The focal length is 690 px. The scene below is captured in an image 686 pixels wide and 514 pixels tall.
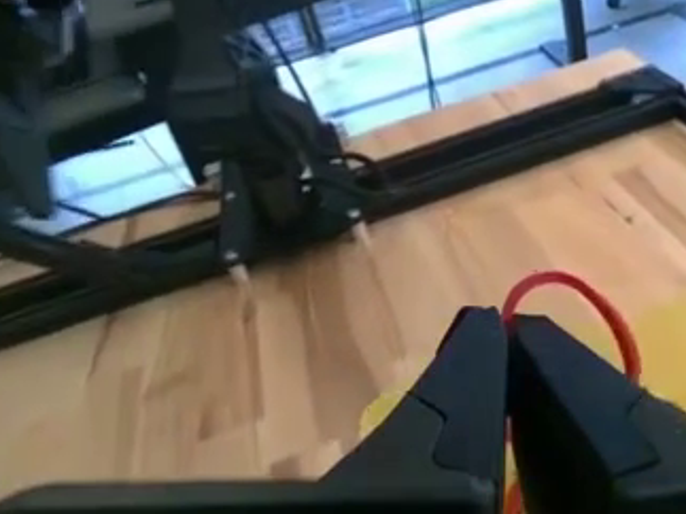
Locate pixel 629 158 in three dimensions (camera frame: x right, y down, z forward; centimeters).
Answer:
(24.8, -8.5, 56.5)

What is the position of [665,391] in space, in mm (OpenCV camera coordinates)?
(177, 75, 362)

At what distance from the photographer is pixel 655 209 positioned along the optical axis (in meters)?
0.502

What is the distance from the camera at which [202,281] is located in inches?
24.13

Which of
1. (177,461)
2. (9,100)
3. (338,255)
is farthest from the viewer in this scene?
(338,255)

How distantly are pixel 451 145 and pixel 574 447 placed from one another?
1.939 feet

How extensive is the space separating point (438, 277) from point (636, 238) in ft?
0.489

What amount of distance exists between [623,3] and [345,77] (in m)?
1.414

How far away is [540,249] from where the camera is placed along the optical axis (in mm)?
506

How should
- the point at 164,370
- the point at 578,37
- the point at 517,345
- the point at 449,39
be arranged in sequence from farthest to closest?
the point at 449,39
the point at 578,37
the point at 164,370
the point at 517,345

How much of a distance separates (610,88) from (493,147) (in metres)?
0.133

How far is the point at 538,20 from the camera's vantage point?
3200mm

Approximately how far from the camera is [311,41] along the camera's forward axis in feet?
11.641

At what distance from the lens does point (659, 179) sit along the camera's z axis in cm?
53.0

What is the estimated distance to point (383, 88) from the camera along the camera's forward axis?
3062 mm

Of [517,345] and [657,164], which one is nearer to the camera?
[517,345]

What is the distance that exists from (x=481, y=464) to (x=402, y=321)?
433 mm

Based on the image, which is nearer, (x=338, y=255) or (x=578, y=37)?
(x=338, y=255)

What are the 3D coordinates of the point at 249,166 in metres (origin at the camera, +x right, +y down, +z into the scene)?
(-0.072, -0.073, 0.563)

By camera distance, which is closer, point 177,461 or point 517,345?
point 517,345

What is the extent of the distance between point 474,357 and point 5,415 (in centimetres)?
54.0

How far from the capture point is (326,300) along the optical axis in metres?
0.538

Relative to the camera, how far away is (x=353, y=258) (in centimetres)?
57.4
